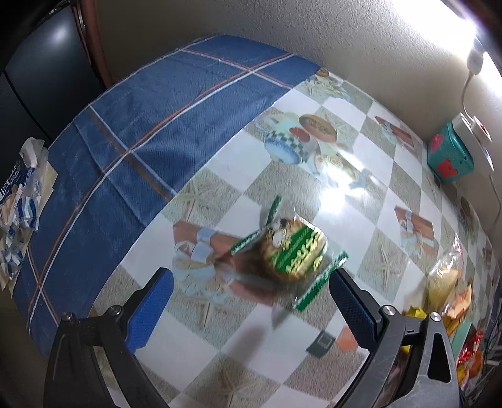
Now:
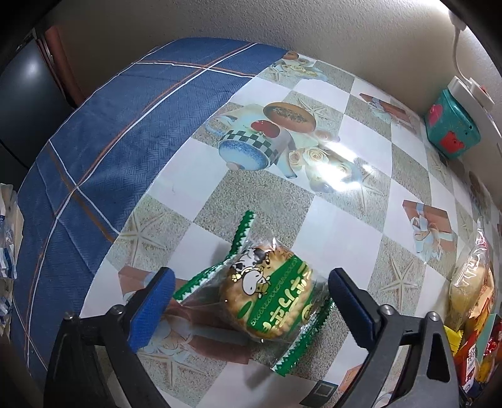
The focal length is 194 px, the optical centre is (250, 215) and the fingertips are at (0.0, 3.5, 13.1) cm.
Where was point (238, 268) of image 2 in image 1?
[270, 229]
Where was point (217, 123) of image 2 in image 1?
[263, 122]
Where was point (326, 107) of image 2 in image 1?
[346, 124]
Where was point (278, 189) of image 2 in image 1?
[306, 180]
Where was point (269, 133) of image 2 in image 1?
[302, 138]
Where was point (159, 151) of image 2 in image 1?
[215, 135]
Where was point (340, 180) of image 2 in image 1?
[349, 183]
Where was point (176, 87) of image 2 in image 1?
[226, 83]
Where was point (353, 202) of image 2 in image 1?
[357, 200]
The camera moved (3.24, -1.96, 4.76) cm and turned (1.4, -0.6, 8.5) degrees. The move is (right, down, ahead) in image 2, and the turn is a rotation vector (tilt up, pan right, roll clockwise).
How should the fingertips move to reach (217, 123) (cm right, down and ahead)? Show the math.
Match in image 1: (263, 122)
Lens distortion: too large to triangulate
Depth by eye ≈ 16.4 cm
Right of the camera ≈ -3.0 cm
Down from the camera ≈ -8.7 cm
Offset = (right, down, depth) - fingertips = (-3.0, -8.7, 16.4) - (0.0, 3.5, 13.1) = (-3.0, -12.2, 3.3) cm
Is that point where the fingertips would close? no
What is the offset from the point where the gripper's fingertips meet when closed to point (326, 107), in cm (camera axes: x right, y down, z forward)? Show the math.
Match in image 1: (346, 124)
Lens distortion: too large to triangulate
Depth by eye ≈ 18.1 cm
Right of the camera ≈ 8.6 cm
Down from the camera ≈ -12.3 cm
Offset = (right, down, depth) - fingertips = (8.6, -12.3, 18.1) - (0.0, 3.5, 13.1) = (8.6, -15.8, 5.0) cm
Is that point where the fingertips would close? no
